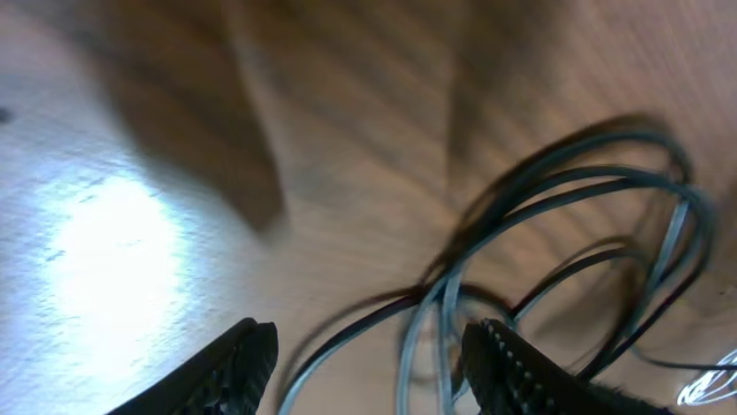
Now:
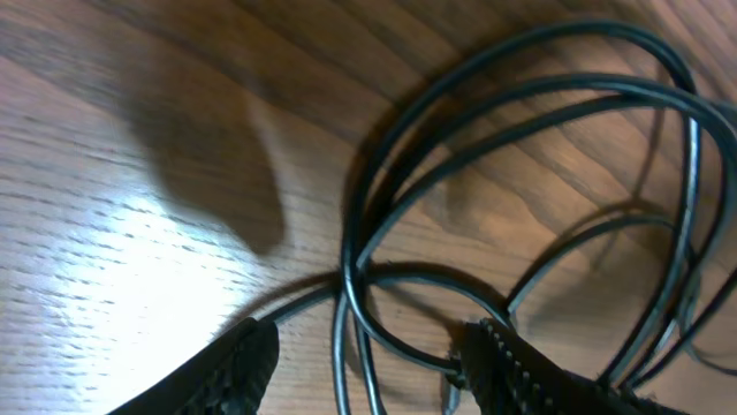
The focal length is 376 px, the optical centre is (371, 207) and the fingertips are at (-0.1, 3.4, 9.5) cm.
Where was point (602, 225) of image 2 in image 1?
[594, 256]
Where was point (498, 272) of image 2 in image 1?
[513, 290]
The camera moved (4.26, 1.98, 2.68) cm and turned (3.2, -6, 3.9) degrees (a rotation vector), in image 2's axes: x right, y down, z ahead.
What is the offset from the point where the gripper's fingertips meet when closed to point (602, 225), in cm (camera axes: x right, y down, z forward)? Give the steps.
Match in image 1: (594, 256)
Lens distortion: small
Without the rotation = (594, 256) rotated by (-3.2, 6, -3.9) degrees = (657, 264)
Disparity in x = 657 - 602 = 55 px
Pixels from centre = 657 - 371 = 286 px
Depth = (focal length * move right - pixels from centre * move ahead) / disparity = (376 * 4.26 - 286 * 2.68) / 55 = (1601.76 - 766.48) / 55 = 835.28 / 55 = 15.2 cm
Right of the camera ≈ 9.5 cm
Down from the camera ≈ 0.7 cm
From the fingertips = (right, down, depth) - fingertips = (9.5, 0.7, 15.2) - (-0.1, 3.4, 9.5) = (9.6, -2.7, 5.7) cm
Between the fingers? no
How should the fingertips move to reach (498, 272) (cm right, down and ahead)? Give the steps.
Match in image 1: (513, 290)
Lens distortion: small
Without the rotation = (513, 290) rotated by (-3.2, 6, -3.9) degrees = (569, 305)
Disparity in x = 569 - 498 = 71 px
Pixels from centre = 569 - 371 = 198 px
Depth = (focal length * move right - pixels from centre * move ahead) / disparity = (376 * 4.26 - 198 * 2.68) / 71 = (1601.76 - 530.64) / 71 = 1071.12 / 71 = 15.1 cm
Right of the camera = (x - centre x) * depth / focal length = (498 - 371) * 15.1 / 376 = 5.1 cm
Down from the camera = (y - centre y) * depth / focal length = (272 - 207) * 15.1 / 376 = 2.6 cm
From the fingertips = (right, down, depth) - fingertips = (5.1, 2.6, 15.1) - (-0.1, 3.4, 9.5) = (5.2, -0.8, 5.6) cm
Between the fingers? no
